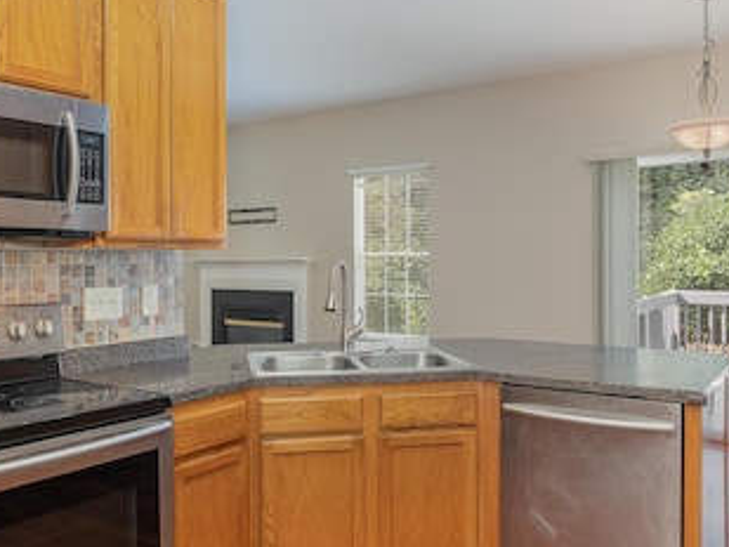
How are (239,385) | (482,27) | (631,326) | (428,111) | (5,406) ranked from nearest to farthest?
(5,406), (239,385), (482,27), (631,326), (428,111)

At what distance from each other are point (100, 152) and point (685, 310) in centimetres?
466

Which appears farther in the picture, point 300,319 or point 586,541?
point 300,319

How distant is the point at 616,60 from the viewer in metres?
5.10

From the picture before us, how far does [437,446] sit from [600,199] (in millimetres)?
3166

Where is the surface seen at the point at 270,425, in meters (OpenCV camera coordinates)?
(-0.32, 0.51, 2.50)

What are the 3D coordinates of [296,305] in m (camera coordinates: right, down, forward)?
(-0.63, 0.29, 6.79)

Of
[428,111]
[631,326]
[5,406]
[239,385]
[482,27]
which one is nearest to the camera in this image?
[5,406]

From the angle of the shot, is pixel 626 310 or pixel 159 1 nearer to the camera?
pixel 159 1

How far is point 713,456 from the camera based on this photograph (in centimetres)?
247

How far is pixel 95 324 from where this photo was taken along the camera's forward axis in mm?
2663

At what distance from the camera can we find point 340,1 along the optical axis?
393 centimetres

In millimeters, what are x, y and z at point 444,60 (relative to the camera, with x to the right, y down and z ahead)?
(543, -1460, 5100)

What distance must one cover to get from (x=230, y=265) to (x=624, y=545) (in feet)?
17.4

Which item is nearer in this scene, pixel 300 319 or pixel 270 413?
pixel 270 413

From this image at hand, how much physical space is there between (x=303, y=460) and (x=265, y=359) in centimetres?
54

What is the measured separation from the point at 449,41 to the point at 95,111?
2.92 m

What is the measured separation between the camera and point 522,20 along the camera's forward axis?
424 centimetres

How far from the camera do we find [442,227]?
6042 millimetres

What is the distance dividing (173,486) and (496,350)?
5.11 feet

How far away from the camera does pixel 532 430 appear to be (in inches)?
101

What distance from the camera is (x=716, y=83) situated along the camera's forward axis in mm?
4795

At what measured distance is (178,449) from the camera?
2197mm
